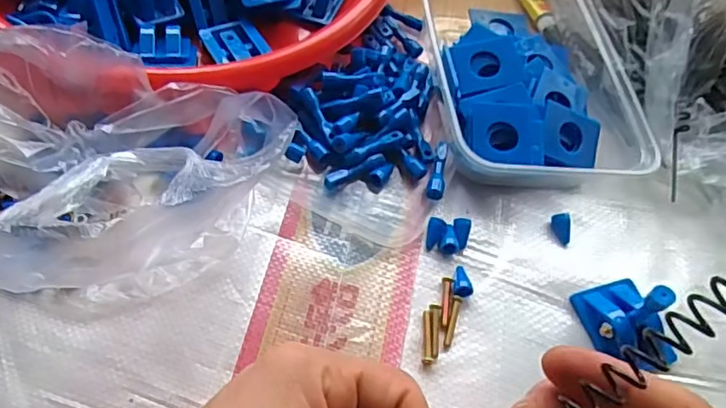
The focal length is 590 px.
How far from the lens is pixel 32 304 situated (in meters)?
0.264

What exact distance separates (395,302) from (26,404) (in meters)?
0.178

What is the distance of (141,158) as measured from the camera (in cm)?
26.1

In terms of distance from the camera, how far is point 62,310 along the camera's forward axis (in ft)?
0.873

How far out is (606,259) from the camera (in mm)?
340

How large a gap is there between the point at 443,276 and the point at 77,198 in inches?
7.29

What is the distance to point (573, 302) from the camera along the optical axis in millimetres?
320

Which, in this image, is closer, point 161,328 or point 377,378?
point 377,378

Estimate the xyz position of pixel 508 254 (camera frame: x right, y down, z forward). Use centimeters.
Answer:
(7.5, 2.7, 33.0)

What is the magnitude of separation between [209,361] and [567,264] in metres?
0.194

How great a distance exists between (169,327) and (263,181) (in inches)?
3.90

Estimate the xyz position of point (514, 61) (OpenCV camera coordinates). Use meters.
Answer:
(0.088, -0.085, 0.367)

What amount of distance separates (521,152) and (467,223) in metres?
0.050

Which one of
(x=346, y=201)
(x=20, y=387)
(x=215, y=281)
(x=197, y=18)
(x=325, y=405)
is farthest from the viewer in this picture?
(x=197, y=18)

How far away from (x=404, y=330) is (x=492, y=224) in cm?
8.6

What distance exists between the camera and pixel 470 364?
294 millimetres

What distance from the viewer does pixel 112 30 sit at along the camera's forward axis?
12.82 inches

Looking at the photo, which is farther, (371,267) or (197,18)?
(197,18)

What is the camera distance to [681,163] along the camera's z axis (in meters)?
0.357

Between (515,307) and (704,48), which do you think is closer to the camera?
(515,307)

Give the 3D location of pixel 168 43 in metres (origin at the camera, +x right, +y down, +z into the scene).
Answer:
(-0.115, -0.095, 0.333)

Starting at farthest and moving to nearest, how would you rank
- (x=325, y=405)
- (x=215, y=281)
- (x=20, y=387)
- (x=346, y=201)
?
(x=346, y=201) > (x=215, y=281) > (x=20, y=387) > (x=325, y=405)

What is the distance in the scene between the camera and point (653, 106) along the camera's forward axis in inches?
14.63
